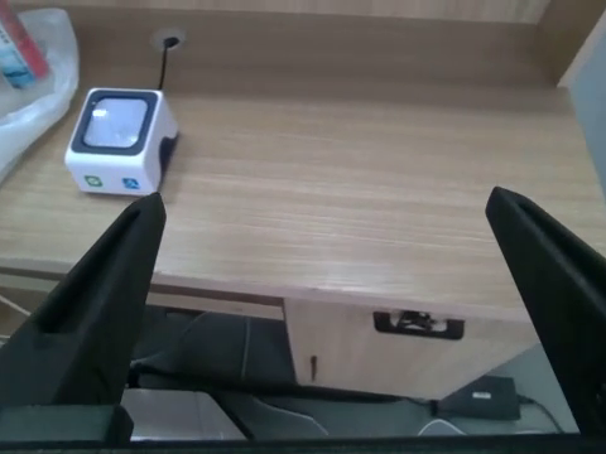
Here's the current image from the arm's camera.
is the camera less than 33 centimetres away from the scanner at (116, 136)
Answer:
No.
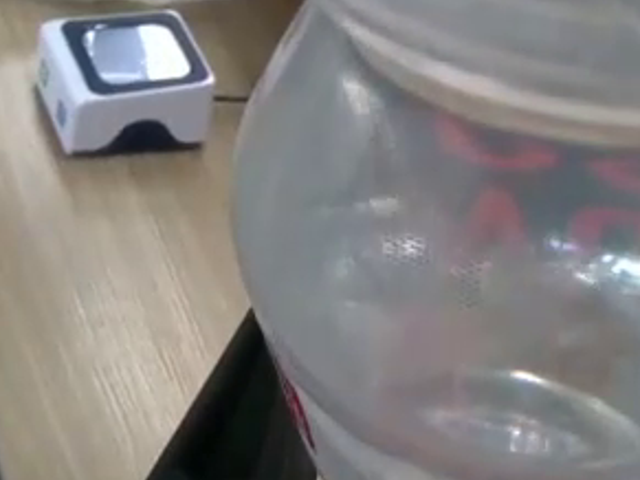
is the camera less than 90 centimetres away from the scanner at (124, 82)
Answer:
Yes.
